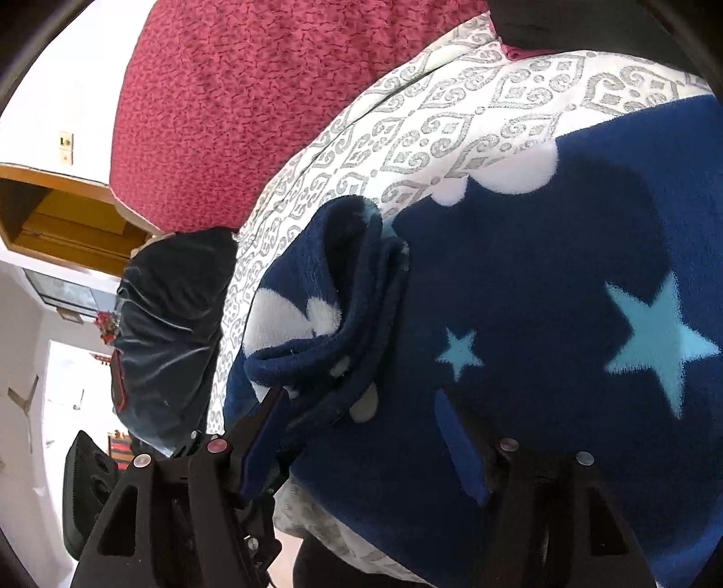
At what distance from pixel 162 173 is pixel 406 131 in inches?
21.80

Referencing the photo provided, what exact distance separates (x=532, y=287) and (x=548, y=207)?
0.139ft

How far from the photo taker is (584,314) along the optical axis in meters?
0.090

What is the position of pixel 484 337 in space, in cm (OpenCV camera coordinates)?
(5.9, 1.1, 12.4)

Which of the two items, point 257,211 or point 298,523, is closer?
point 298,523

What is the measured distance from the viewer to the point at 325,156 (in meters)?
0.386

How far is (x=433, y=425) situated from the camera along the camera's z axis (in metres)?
0.131

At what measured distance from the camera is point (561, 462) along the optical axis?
2.42 inches

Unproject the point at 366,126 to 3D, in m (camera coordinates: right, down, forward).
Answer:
(0.006, -0.253, 0.318)

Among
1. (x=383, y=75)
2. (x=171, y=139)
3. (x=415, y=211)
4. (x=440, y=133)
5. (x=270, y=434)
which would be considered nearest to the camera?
(x=270, y=434)

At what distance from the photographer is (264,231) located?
52.7 centimetres

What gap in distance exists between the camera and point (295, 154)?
0.462m

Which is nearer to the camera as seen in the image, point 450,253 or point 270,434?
point 270,434

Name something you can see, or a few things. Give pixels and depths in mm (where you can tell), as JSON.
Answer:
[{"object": "wooden shelf", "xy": [59, 217]}, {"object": "pants", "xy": [565, 317], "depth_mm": 96}, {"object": "dark shiny garment", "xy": [167, 335], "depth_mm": 538}]

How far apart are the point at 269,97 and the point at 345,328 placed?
0.439m

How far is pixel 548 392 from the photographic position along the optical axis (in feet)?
0.313

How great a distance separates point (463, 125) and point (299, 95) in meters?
0.295

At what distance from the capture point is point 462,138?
20.7cm
